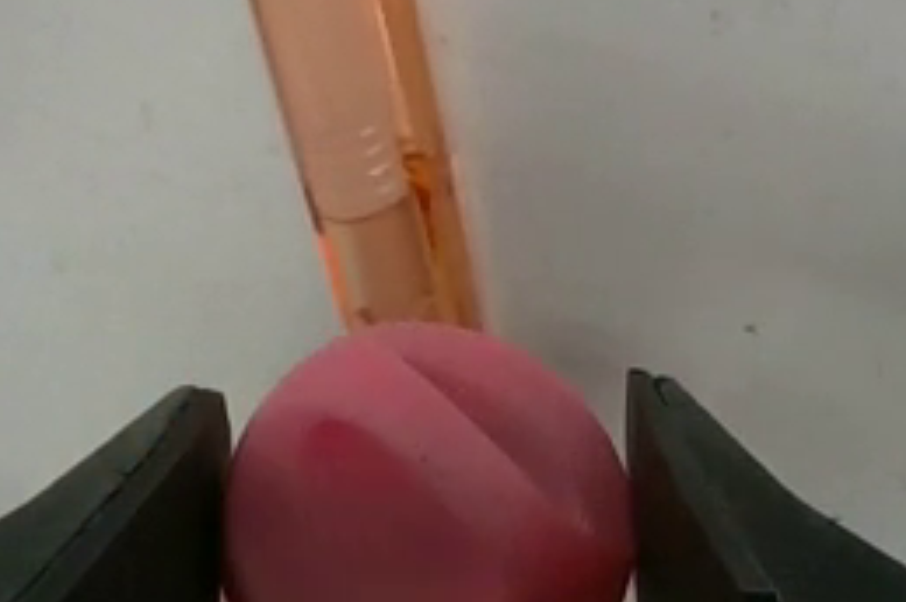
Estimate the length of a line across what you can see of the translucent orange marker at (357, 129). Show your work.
Physical size ≈ 2.4 cm
Opposite edges: (291, 145), (434, 111)
Size in pixels = √((434 - 291)² + (145 - 111)²) = 147 px
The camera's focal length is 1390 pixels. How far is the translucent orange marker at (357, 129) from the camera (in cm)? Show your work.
Depth = focal length × physical size / size in pixels = 1390 × 2.4 / 147 = 22.7 cm
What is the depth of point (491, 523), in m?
0.125
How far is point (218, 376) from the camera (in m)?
0.261
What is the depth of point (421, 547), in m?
0.124
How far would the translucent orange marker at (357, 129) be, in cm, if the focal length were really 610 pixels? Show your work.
Depth = focal length × physical size / size in pixels = 610 × 2.4 / 147 = 10.0 cm
